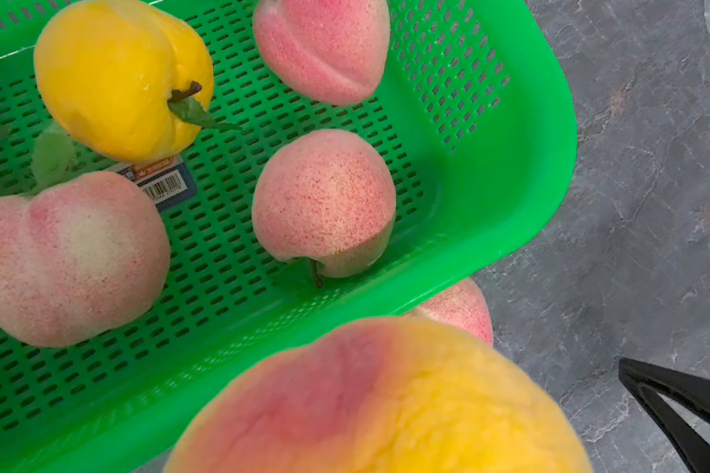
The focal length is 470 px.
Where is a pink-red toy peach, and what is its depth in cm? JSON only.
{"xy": [66, 254], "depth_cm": 18.8}
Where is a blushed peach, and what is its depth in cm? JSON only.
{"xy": [320, 26], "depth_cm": 23.5}
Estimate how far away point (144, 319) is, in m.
0.254
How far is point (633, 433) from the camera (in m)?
0.301
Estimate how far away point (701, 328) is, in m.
0.323
